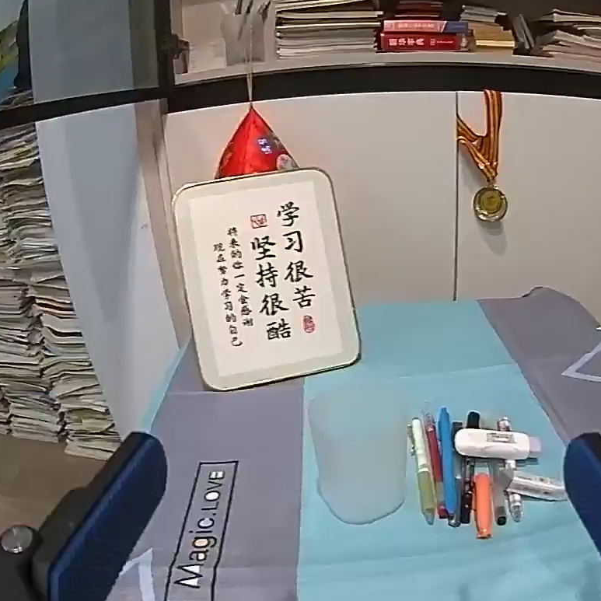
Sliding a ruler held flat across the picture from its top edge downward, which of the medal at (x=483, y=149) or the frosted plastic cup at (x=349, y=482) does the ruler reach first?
the medal
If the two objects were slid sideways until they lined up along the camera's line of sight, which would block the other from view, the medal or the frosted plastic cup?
the frosted plastic cup
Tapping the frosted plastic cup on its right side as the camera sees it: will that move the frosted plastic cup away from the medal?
yes
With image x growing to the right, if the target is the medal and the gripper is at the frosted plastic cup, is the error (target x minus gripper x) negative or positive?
positive
